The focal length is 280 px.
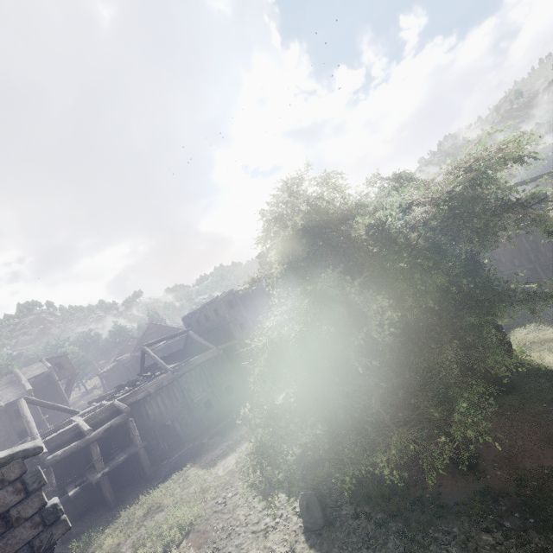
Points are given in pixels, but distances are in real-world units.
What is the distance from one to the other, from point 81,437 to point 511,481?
2317 centimetres

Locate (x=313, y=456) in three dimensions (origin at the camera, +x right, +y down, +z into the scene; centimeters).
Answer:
(178, 872, 1338)

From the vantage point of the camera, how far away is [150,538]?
1230cm

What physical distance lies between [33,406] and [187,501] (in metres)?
23.8

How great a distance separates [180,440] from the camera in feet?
73.1

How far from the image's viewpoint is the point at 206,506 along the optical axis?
13078 millimetres

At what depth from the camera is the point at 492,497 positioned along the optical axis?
8250 millimetres

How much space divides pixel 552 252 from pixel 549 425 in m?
16.3

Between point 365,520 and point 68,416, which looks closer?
point 365,520

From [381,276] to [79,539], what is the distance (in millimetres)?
20758

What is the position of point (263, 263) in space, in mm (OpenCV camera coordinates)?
(-777, -777, 17156)

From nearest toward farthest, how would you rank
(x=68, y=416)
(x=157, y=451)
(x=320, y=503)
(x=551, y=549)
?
(x=551, y=549), (x=320, y=503), (x=157, y=451), (x=68, y=416)

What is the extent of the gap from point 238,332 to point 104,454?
15.0 m

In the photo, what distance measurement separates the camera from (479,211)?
594 centimetres

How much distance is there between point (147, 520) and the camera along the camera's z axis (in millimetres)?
13250

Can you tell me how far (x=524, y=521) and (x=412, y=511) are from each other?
2825 millimetres

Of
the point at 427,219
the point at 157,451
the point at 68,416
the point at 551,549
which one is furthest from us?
the point at 68,416

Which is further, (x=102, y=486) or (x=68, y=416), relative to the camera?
(x=68, y=416)

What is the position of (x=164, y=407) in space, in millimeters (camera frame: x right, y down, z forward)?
(-9049, 10586, 22359)

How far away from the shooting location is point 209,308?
31141 millimetres

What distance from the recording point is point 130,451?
18.1 meters

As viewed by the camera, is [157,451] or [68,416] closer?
[157,451]

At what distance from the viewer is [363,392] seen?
6.43m
